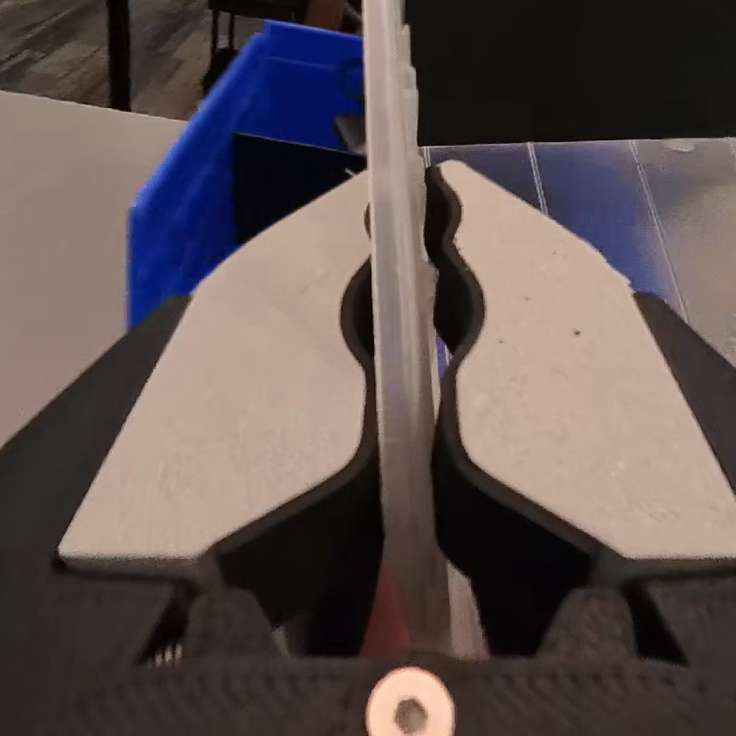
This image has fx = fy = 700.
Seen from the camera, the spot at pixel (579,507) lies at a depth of 7.0 cm.
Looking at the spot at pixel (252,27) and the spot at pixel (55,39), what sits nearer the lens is the spot at pixel (55,39).
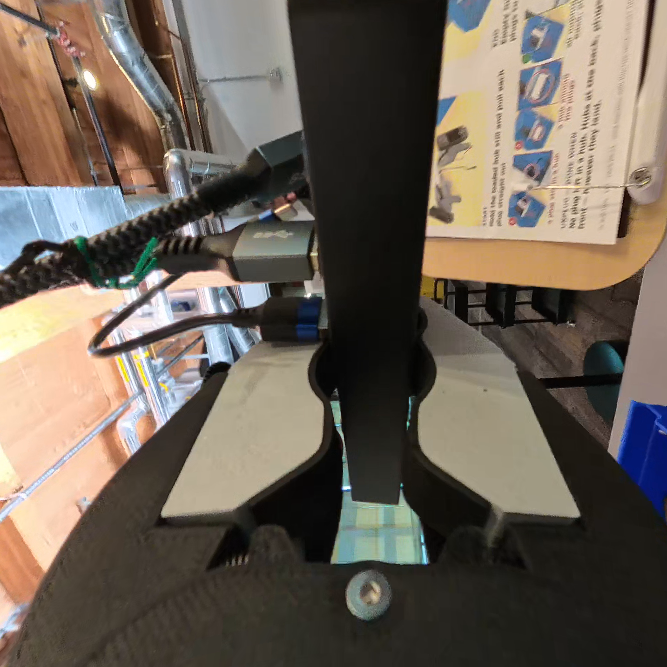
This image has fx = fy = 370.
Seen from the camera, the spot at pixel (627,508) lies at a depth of 5.8 cm.
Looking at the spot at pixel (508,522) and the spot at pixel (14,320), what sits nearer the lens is the spot at pixel (508,522).
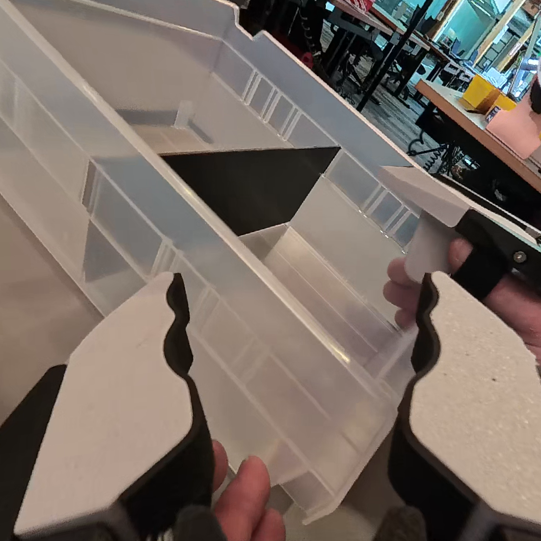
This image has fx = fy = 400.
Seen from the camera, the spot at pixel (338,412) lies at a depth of 12.3 cm.
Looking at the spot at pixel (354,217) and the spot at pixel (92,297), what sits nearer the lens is the spot at pixel (92,297).
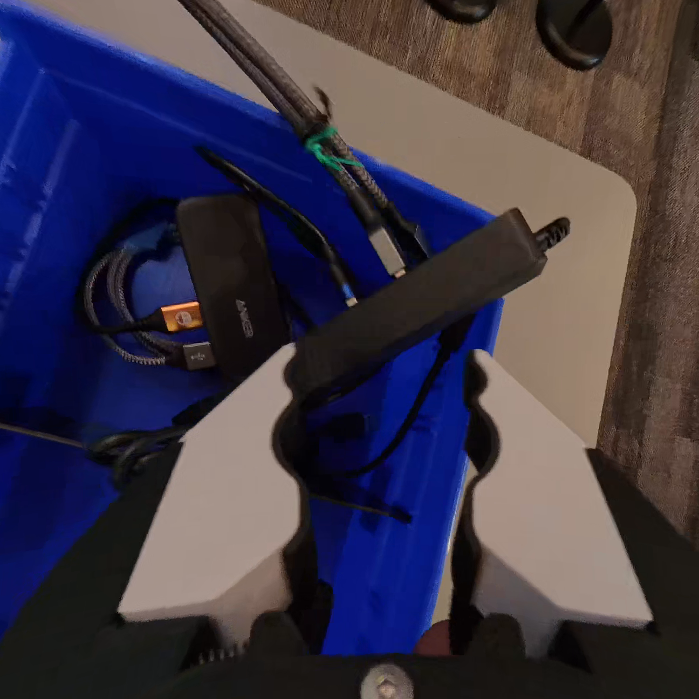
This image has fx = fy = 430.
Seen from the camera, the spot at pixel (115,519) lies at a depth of 7.5 cm.
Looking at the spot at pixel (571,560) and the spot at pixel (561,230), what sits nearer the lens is the spot at pixel (571,560).
